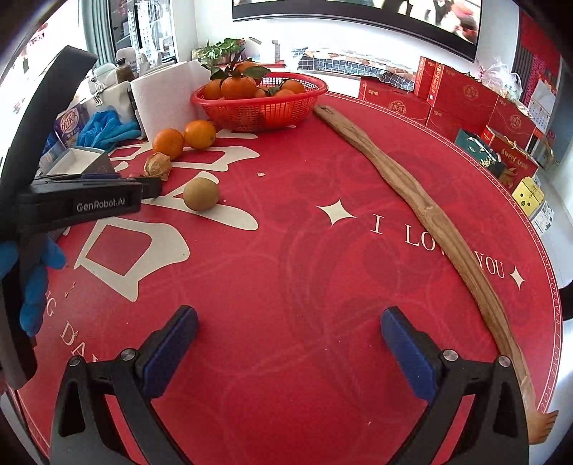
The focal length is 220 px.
Tell me: the surface at [117, 262] or the surface at [161, 211], which is nearer the camera?
Answer:
The surface at [117, 262].
Need depth of the long wooden stick at [423, 215] from the camera. (Unit: m) Round it.
Answer:
0.15 m.
Give me the range from the camera to the surface at [191, 315]. (Unit: m) Round it.
Answer:
0.10 m.
dist the surface at [423, 148] to the long wooden stick at [423, 215], in m? Round it.
Answer:
0.15 m.
